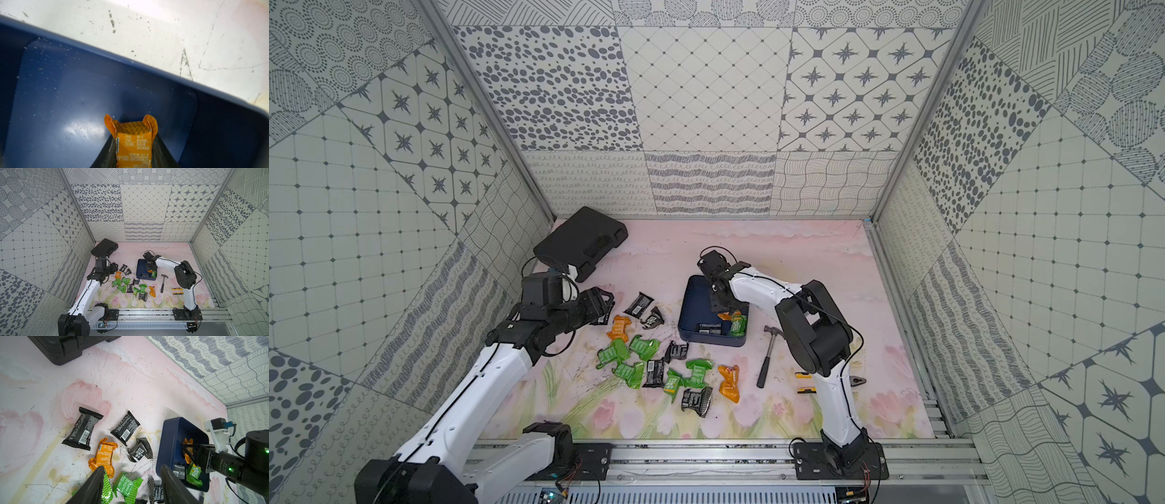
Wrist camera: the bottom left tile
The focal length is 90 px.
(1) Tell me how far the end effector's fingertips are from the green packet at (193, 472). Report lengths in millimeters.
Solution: 349
